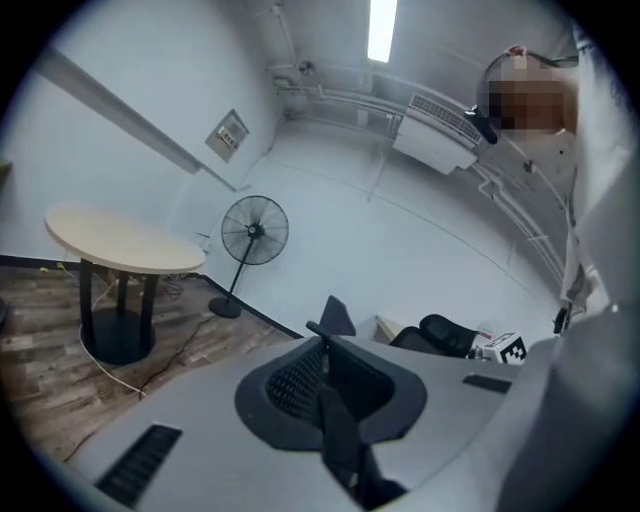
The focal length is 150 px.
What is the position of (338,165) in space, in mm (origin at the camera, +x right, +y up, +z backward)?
(263, 1290, -1987)

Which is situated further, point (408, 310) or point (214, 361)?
point (408, 310)

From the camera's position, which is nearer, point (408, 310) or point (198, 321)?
point (198, 321)

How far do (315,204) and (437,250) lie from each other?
1.743 metres

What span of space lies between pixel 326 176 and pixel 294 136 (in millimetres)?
1006

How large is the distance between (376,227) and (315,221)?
2.562ft

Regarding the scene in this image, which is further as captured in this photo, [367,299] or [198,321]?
[367,299]

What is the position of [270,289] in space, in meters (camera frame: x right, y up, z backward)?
(-0.650, -0.449, -1.950)

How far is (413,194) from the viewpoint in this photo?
1.832 m

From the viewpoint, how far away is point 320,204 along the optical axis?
1.968 m

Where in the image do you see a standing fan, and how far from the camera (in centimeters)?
[255, 231], 159.6 centimeters

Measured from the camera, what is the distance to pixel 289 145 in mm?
2115

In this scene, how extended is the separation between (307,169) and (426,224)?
5.973ft

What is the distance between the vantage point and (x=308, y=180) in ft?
6.630

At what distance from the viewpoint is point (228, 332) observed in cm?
132.2

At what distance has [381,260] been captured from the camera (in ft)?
5.943

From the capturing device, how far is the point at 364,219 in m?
1.884

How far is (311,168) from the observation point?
2.032 metres
